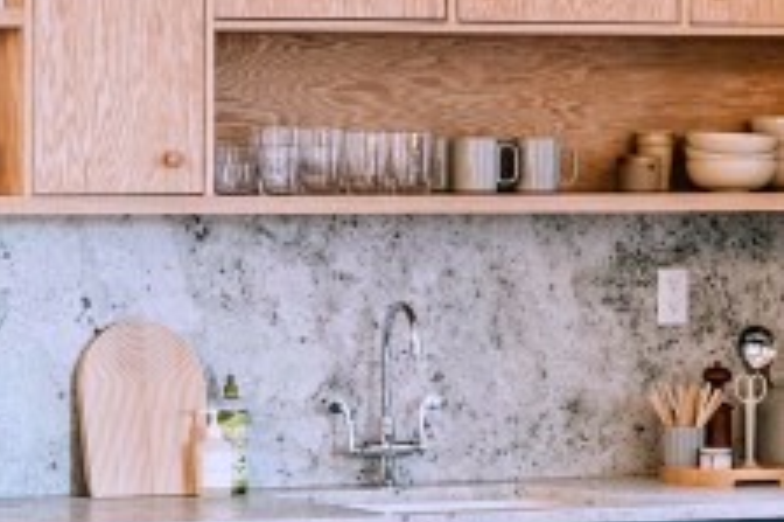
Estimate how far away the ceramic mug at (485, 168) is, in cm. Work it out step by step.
Edges: (450, 165), (519, 165)
Actual size ~ 12.9 cm
Apparent size = 519 - 450 = 69 px
Focal length ~ 3350 px
Depth = focal length * actual size / apparent size = 3350 * 12.9 / 69 = 626.3 cm
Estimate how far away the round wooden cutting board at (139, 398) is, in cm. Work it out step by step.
Edges: (139, 319), (139, 498)
Actual size ~ 32.7 cm
Apparent size = 498 - 319 = 179 px
Depth = focal length * actual size / apparent size = 3350 * 32.7 / 179 = 612.0 cm
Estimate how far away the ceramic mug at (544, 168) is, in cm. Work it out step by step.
Edges: (519, 164), (579, 164)
Actual size ~ 11.3 cm
Apparent size = 579 - 519 = 60 px
Depth = focal length * actual size / apparent size = 3350 * 11.3 / 60 = 630.9 cm
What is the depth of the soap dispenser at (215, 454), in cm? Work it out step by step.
Edges: (213, 412), (213, 496)
Actual size ~ 15.3 cm
Apparent size = 496 - 412 = 84 px
Depth = focal length * actual size / apparent size = 3350 * 15.3 / 84 = 610.2 cm
